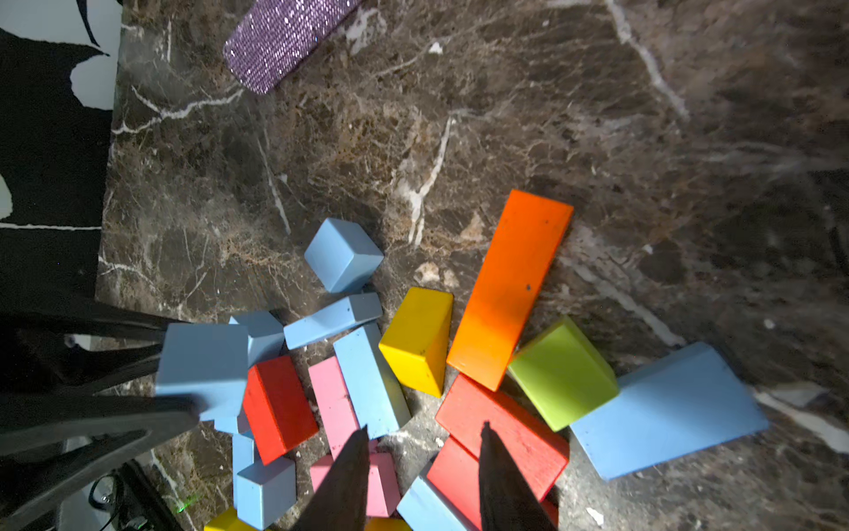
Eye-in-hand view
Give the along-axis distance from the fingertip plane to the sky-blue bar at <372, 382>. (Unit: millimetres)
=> Along the tool axis, the sky-blue bar at <372, 382> sits beyond the tool tip by 71 millimetres.
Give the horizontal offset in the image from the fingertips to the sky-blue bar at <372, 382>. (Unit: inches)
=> The side-to-side move that centers the gripper on the sky-blue bar at <372, 382> is 1.2 inches left.
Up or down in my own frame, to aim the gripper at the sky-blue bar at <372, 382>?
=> To aim directly at the sky-blue bar at <372, 382>, the end effector must shift, in its own frame, down.
